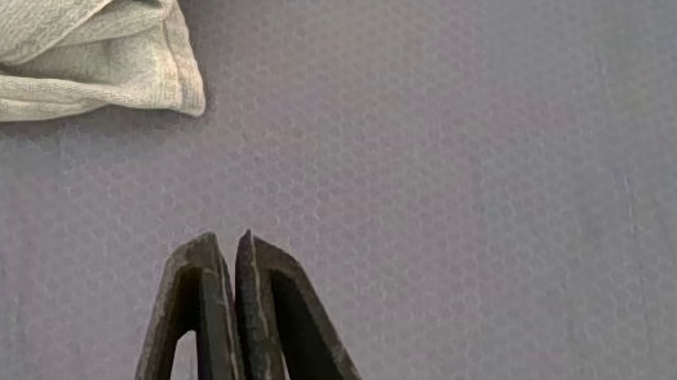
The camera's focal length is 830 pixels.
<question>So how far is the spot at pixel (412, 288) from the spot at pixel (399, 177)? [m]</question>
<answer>0.048</answer>
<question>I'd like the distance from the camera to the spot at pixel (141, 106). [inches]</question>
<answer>13.7</answer>
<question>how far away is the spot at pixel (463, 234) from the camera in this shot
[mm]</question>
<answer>341</answer>
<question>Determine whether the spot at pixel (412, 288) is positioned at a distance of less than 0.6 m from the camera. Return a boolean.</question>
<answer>true</answer>
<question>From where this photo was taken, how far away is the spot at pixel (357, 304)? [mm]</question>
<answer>326</answer>
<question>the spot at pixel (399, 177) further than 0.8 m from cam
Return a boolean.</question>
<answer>false</answer>
